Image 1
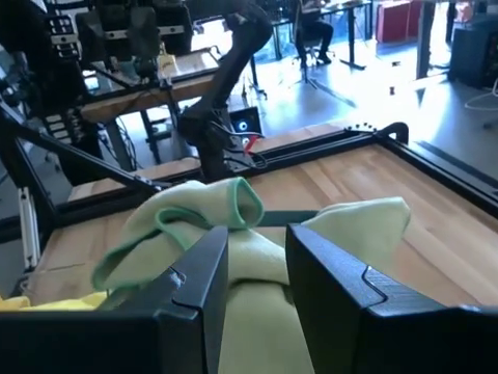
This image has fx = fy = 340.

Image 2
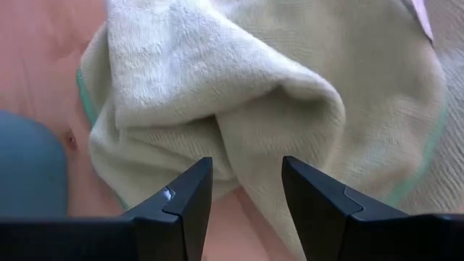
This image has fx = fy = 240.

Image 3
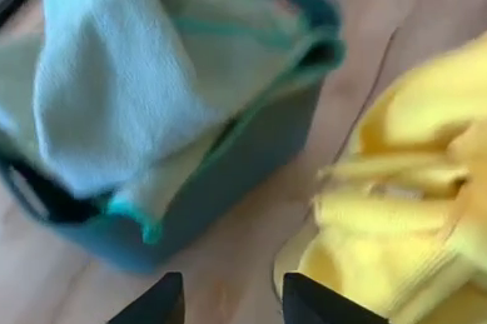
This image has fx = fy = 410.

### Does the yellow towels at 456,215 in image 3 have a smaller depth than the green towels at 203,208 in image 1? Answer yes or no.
yes

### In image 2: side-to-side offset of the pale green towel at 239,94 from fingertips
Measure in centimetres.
0.7cm left

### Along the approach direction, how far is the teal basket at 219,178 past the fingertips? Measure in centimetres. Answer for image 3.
19.3cm

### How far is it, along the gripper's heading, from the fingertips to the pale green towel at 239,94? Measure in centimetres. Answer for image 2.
1.1cm

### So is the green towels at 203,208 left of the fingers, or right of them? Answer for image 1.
left

